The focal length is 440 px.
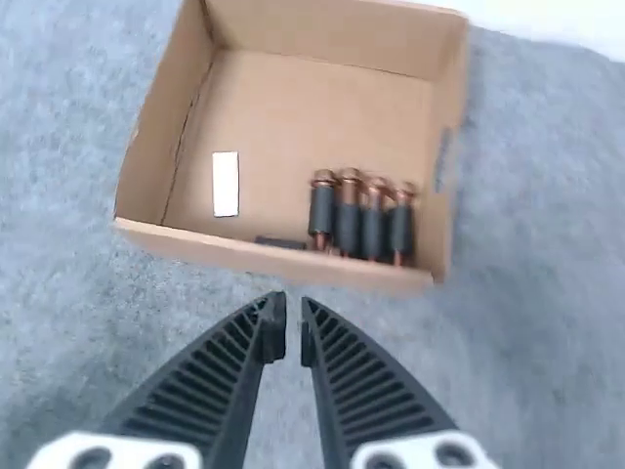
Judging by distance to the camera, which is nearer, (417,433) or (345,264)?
(417,433)

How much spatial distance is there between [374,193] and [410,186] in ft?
0.094

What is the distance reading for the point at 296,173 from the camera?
33.2cm

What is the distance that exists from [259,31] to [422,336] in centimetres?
25.8

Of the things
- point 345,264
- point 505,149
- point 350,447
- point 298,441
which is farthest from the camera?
point 505,149

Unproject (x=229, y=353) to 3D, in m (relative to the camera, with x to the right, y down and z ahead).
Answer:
(-0.019, 0.029, 0.105)

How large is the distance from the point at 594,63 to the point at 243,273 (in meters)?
0.337

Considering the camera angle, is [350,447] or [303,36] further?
[303,36]

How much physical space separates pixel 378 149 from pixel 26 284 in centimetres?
26.7

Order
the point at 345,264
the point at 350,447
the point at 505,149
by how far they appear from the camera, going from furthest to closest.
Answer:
the point at 505,149 > the point at 345,264 > the point at 350,447

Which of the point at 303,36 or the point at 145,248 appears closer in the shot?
the point at 145,248

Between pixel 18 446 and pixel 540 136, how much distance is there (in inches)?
16.70

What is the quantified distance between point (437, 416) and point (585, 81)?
380mm

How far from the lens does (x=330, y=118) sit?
346 mm

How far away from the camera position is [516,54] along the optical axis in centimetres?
37.3

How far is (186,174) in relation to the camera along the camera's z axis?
33.0 cm

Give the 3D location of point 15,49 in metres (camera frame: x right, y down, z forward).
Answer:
(-0.234, -0.144, 0.355)

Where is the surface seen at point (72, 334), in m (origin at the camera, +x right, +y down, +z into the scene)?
(-0.155, 0.070, 0.295)

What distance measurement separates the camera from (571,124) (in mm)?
352

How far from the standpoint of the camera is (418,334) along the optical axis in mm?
301

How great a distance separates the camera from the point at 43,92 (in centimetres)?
34.4

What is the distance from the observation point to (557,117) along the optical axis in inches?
13.93

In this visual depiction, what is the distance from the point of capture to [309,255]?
0.782 ft
